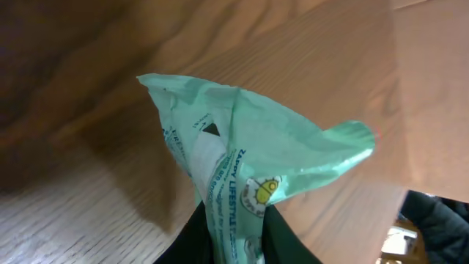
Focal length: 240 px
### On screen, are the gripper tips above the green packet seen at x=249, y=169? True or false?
false

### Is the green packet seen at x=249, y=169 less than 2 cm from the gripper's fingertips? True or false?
false

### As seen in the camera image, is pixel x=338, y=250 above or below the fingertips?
below

